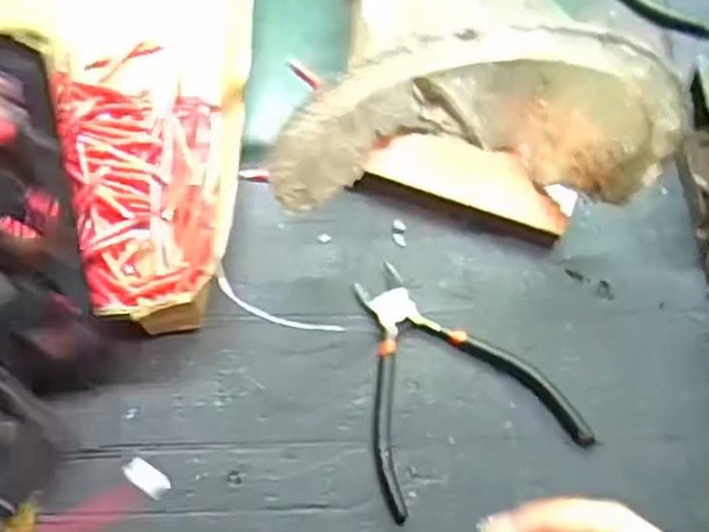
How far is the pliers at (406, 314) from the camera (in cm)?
46.5
